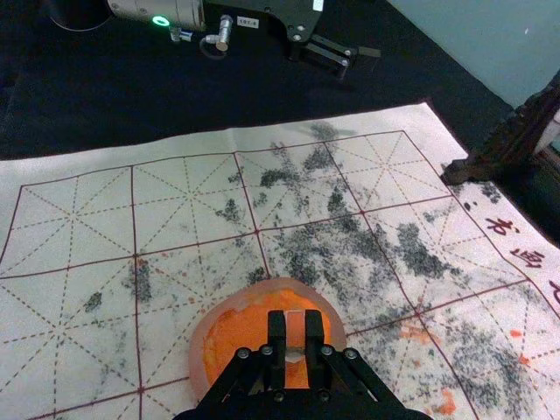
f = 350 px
### Of the two, the point at (x=367, y=105) and the point at (x=376, y=371), which is closest to the camera?
A: the point at (x=376, y=371) B: the point at (x=367, y=105)
A

### Of the two, the point at (x=471, y=354) and the point at (x=448, y=213), which is closest to the camera?
A: the point at (x=471, y=354) B: the point at (x=448, y=213)
A

### Find the distance between the point at (x=503, y=407) and the camera.
A: 215 millimetres B: 142 millimetres
A

### Compute the depth of the point at (x=36, y=325) in camera coordinates.
A: 116 millimetres B: 165 millimetres C: 233 millimetres D: 82 millimetres
C

### I want to know how far the point at (x=471, y=354) is from the point at (x=376, y=371).
A: 67 millimetres B: 254 millimetres C: 130 millimetres
A

### I'd like the distance from the camera to the point at (x=416, y=357).
A: 380 millimetres B: 1015 millimetres C: 233 millimetres D: 621 millimetres
C

### What distance separates the point at (x=416, y=357) from the point at (x=36, y=325)?
A: 980 millimetres B: 1902 millimetres C: 260 millimetres D: 505 millimetres
C

